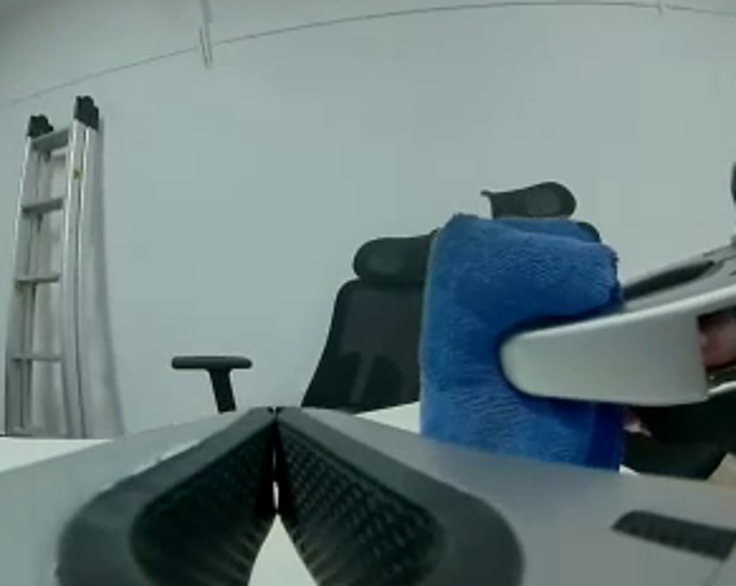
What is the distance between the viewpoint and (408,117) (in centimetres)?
167.1

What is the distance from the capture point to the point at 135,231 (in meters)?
1.61

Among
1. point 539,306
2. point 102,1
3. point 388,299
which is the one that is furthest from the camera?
point 102,1

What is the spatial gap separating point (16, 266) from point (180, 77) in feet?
4.26

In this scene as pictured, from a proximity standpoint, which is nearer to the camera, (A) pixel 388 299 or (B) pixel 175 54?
(A) pixel 388 299

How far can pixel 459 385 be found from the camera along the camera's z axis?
0.17 meters

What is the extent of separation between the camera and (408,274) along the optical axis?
1.18 m

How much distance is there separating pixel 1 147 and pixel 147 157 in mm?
1072

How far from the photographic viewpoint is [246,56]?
1575 mm

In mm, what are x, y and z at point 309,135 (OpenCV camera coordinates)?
(-251, -728, 1642)

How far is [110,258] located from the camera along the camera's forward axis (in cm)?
161.4

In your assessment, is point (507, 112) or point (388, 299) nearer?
point (388, 299)

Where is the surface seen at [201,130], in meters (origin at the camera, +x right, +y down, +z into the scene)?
(-0.791, -0.782, 1.594)

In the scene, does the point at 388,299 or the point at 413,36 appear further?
the point at 413,36

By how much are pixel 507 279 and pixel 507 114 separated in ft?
6.16

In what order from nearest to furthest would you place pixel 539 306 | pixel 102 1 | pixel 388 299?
pixel 539 306
pixel 388 299
pixel 102 1

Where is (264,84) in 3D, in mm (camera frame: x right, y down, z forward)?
(-471, -1003, 1599)

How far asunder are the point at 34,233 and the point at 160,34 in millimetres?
1300

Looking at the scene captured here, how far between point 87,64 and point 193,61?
2.261 feet

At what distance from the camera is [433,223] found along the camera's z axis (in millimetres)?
1723

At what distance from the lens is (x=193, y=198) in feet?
5.33

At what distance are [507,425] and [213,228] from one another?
5.600 ft

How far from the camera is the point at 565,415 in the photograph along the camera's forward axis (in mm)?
152
